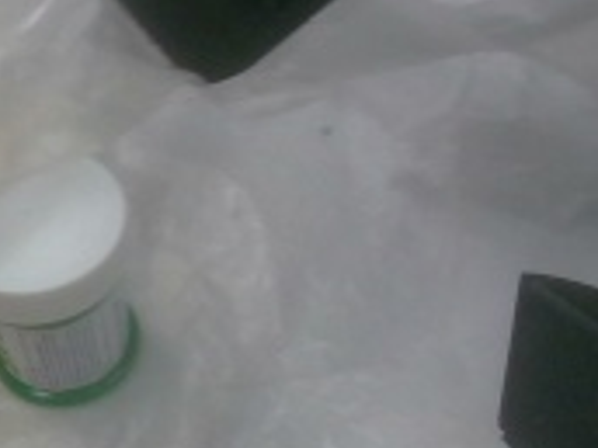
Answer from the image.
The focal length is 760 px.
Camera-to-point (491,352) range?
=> 0.210 m
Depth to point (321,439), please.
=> 0.188 m
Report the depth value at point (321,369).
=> 0.200 m
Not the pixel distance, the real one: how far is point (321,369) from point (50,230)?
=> 0.082 m
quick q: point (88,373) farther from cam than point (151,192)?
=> nope
